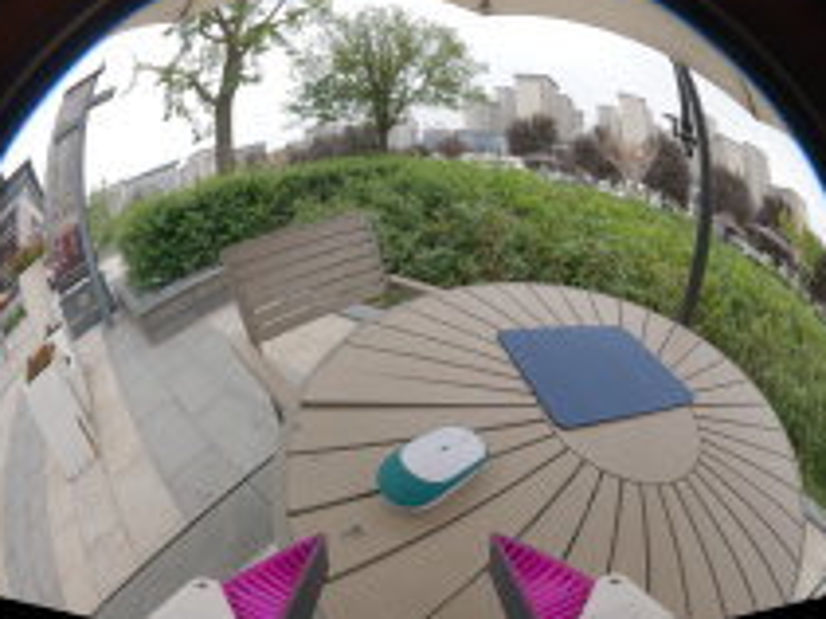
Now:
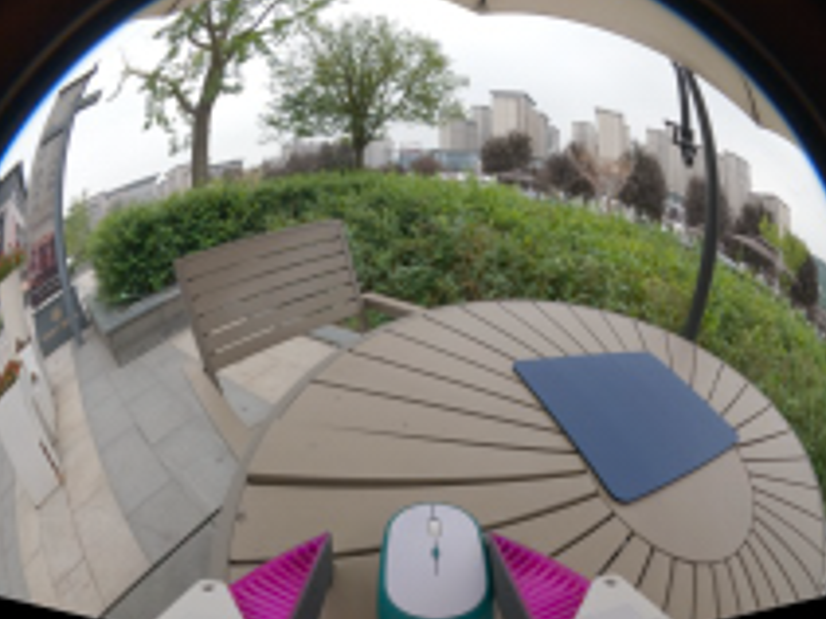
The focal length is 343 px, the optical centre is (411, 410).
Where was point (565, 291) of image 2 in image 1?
[579, 275]
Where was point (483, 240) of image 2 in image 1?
[503, 225]
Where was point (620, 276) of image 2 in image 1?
[631, 260]
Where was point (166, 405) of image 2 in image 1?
[203, 379]
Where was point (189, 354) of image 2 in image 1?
[225, 333]
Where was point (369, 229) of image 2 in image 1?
[395, 213]
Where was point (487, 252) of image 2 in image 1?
[506, 236]
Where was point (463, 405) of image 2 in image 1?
[455, 361]
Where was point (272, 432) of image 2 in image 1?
[319, 378]
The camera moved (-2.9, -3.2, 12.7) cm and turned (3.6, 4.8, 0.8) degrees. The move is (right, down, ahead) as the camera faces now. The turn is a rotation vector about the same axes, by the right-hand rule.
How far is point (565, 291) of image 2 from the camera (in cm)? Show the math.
Same point in image 1: (579, 275)
Lens distortion: too large to triangulate
Depth by eye ≈ 148.3 cm
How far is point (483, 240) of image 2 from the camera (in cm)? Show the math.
Same point in image 1: (503, 225)
Lens distortion: too large to triangulate
Depth by eye ≈ 166.4 cm
